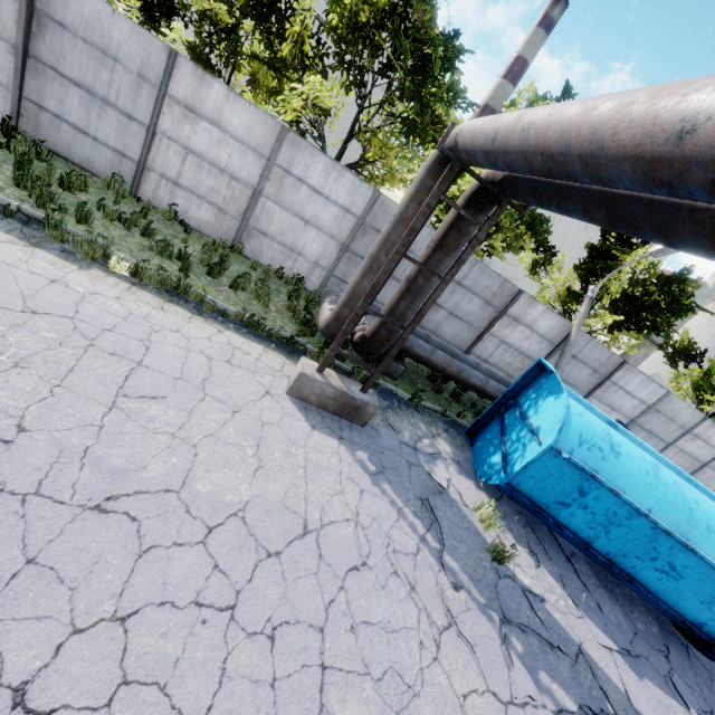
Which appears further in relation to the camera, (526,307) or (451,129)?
(526,307)

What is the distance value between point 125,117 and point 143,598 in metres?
10.9

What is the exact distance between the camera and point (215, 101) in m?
9.02

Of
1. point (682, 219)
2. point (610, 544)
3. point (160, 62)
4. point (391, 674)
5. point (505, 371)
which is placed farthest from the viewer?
point (505, 371)

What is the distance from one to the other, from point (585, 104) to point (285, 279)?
9.38 metres

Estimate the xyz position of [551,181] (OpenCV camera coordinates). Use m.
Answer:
(2.19, -1.99, 4.04)

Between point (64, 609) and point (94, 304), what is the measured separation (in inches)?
181

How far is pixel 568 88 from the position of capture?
14633 millimetres

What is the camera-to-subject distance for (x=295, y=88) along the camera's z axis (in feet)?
39.9

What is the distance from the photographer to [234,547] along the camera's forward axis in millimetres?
4070

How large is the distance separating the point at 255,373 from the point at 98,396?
8.49 ft

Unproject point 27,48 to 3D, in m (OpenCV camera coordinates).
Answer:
(-7.65, -7.16, 8.29)

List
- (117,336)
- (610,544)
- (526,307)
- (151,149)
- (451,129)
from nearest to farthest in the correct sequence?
(451,129) → (117,336) → (610,544) → (151,149) → (526,307)

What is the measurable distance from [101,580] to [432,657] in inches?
149

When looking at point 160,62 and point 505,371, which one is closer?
point 160,62

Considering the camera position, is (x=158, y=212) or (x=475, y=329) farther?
(x=475, y=329)

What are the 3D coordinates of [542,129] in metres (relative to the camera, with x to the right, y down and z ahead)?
(1.53, -1.89, 2.96)

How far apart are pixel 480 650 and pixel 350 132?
14488 millimetres

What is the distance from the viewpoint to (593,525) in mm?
7039

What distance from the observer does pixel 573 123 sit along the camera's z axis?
258 cm

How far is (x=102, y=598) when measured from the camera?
10.3 feet

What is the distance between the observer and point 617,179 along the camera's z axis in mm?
2293

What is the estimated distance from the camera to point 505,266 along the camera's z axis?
79750 millimetres
